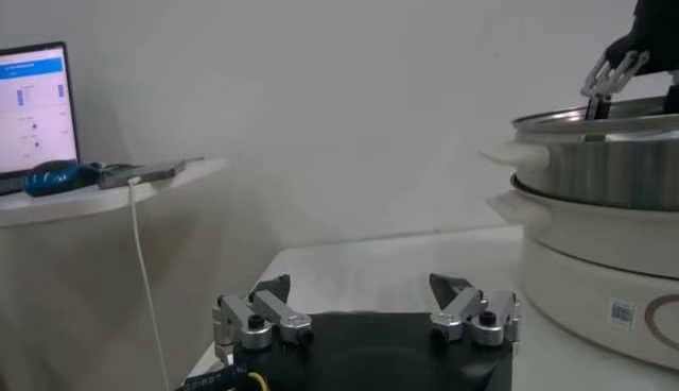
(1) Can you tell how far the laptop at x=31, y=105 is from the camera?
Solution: 67.6 centimeters
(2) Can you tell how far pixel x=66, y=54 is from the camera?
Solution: 68.2 centimeters
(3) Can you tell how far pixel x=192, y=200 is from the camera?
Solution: 76.7 centimeters
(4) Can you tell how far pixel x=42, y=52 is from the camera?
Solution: 68.0 centimeters
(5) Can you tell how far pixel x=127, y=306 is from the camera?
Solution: 85.0 centimeters
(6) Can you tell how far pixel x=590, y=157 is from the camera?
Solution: 28.8 centimeters
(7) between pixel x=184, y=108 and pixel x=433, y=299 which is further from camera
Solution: Pixel x=184, y=108
